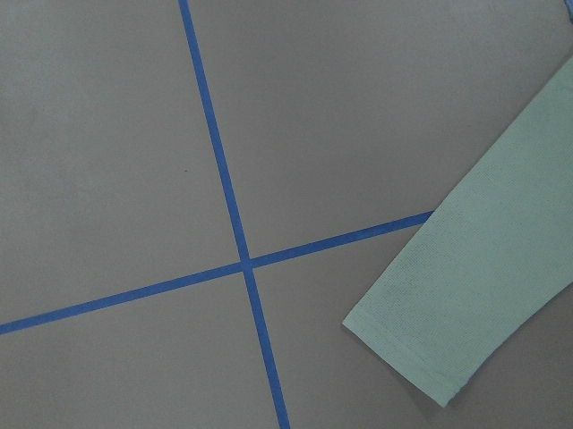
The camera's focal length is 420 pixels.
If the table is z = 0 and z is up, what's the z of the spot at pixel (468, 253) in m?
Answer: Relative to the table, the height of the spot at pixel (468, 253) is 0.000 metres.
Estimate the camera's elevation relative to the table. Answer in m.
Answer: The lens's height over the table is 0.421 metres.
